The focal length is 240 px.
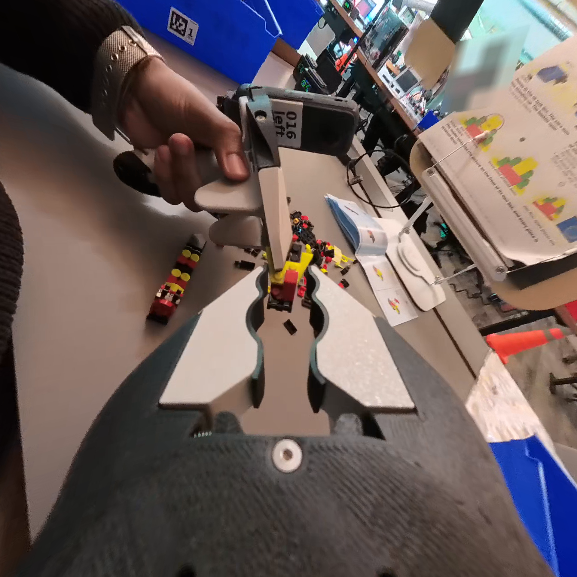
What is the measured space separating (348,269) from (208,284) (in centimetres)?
23.3

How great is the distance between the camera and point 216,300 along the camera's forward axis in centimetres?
10.1

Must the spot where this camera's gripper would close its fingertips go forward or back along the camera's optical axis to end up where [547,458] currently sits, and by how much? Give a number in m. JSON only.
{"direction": "forward", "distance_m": 0.100}

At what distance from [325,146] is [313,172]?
0.267 m

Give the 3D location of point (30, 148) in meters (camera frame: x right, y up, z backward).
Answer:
(-0.211, 0.114, -0.199)

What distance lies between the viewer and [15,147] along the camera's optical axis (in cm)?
19.3

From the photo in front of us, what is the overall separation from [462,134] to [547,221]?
18.3cm

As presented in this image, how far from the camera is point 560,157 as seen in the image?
34.3 cm

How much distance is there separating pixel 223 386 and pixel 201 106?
18.9cm

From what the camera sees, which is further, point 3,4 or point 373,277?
point 373,277

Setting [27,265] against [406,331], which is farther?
[406,331]

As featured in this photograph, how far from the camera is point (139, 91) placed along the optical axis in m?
0.177

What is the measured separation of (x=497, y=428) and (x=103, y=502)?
0.582 meters

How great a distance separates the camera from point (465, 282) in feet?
10.064

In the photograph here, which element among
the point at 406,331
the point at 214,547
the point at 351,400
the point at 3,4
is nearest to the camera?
the point at 214,547

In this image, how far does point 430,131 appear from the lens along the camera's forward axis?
1.352 feet

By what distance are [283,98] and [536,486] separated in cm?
40.7

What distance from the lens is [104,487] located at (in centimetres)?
4.8

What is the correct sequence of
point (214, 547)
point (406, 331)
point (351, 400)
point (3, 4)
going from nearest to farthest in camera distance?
1. point (214, 547)
2. point (351, 400)
3. point (3, 4)
4. point (406, 331)

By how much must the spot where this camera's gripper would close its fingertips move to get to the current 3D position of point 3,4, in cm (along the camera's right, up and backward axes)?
(-18.5, 17.0, -0.4)

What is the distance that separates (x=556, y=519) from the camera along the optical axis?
0.268m

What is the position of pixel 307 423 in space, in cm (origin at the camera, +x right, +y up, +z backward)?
(1.8, -12.7, -22.8)

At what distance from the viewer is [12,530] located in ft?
0.386

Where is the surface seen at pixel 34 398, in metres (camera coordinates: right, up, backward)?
(-0.146, -0.063, -0.139)

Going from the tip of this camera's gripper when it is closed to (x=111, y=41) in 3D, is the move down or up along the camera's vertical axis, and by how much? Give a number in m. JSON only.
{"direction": "up", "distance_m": 0.156}

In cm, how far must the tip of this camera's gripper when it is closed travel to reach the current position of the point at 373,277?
30.4
